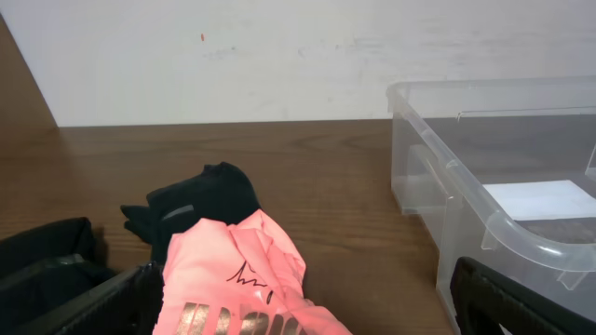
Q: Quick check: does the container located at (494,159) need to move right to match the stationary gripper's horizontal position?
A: no
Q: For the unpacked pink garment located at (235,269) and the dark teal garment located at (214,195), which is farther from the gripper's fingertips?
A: the dark teal garment
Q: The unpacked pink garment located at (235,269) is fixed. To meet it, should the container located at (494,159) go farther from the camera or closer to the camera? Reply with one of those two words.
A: closer
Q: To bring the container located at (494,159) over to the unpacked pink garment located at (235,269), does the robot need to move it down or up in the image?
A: down
